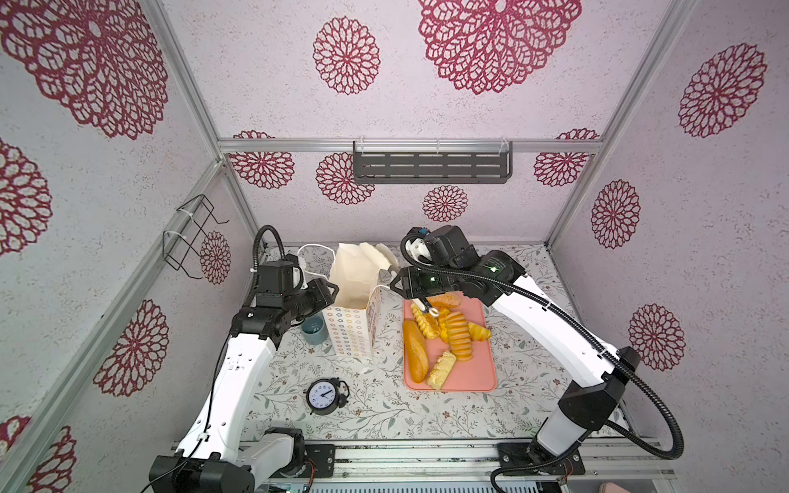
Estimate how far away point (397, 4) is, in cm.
70.4
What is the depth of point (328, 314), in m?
0.751
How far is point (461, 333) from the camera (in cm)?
90.9
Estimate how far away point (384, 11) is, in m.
0.714
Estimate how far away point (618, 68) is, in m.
0.806
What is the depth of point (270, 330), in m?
0.507
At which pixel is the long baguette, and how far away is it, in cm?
(417, 346), 89.8 cm
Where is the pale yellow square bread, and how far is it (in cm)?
(439, 374), 84.1 cm
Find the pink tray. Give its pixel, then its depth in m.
(476, 374), 0.893 m
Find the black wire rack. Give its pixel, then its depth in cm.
(179, 237), 75.7 cm
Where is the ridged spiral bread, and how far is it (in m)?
(461, 346), 0.909 m
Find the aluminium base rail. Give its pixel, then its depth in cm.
(312, 462), 74.6 cm
